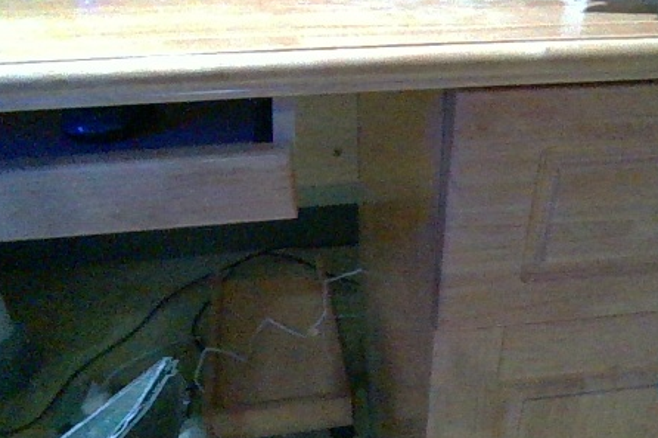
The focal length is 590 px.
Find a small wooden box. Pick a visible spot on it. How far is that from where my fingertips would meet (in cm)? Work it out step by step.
Where the fingertips would meet: at (415, 382), depth ≈ 10.0 cm
Small wooden box: at (273, 354), depth ≈ 105.6 cm
Ahead = object depth − fingertip depth = 105.6 − 10.0 = 95.6 cm
Right of the fingertips ≈ -18.0 cm
Down from the fingertips ≈ 16.5 cm
Straight-line distance = √(ahead² + right² + down²) = √(95.6² + (-18.0)² + 16.5²) = 98.7 cm
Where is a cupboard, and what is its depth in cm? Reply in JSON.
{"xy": [605, 378], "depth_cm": 52.0}
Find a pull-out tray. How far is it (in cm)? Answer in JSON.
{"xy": [90, 192], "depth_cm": 34.7}
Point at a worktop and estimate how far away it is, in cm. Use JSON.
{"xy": [253, 30], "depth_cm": 38.4}
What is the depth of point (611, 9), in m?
0.434
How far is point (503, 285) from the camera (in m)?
0.445
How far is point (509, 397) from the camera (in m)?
0.517
